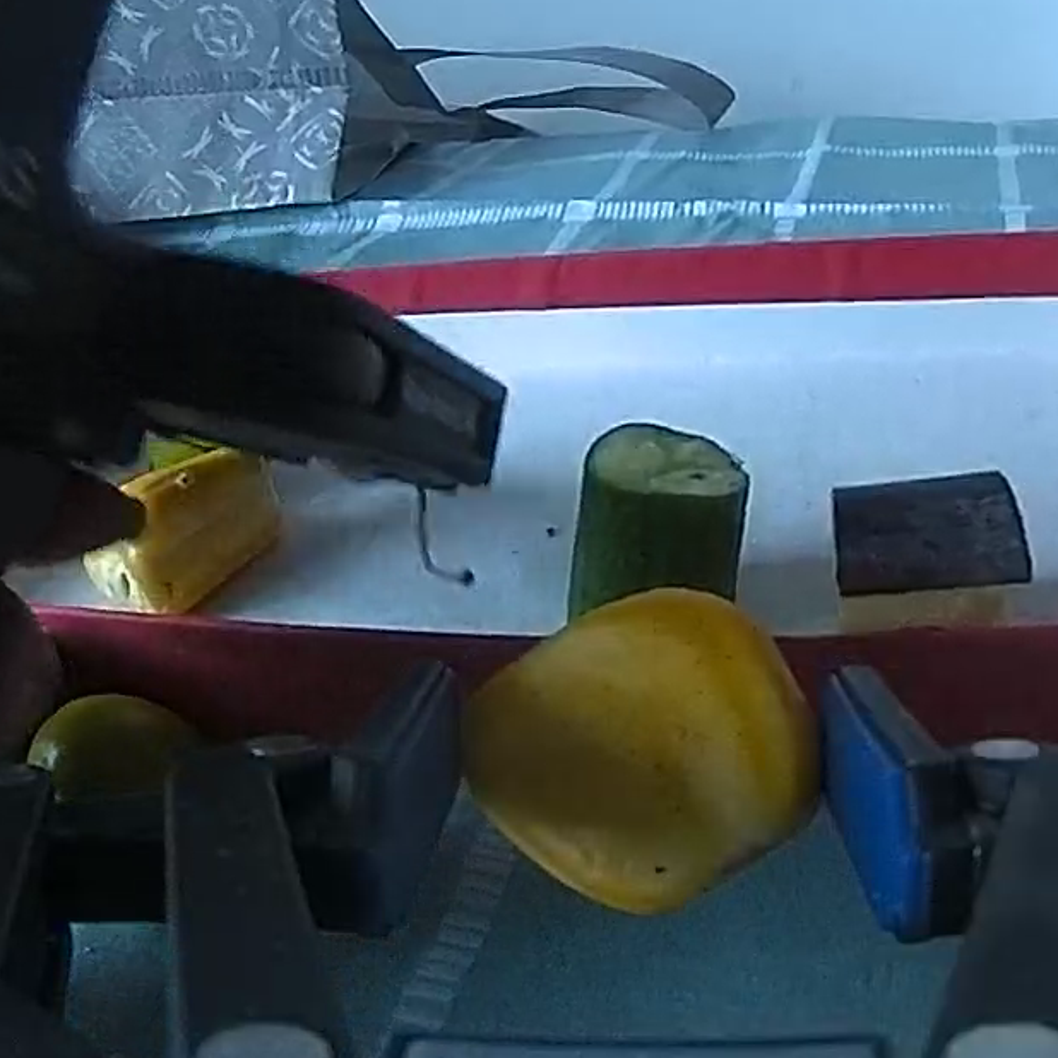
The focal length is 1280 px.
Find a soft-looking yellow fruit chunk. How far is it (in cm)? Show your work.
Location: (641, 747)
Opposite edges: (512, 838), (785, 661)
Apparent size = sqrt((785 - 512)^2 + (838 - 661)^2) = 325 px
Physical size: about 3.7 cm
Depth = focal length * physical size / apparent size = 1280 * 3.7 / 325 = 14.6 cm
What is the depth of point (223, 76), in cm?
58.6
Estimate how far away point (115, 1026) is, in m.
0.157
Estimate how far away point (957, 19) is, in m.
0.777
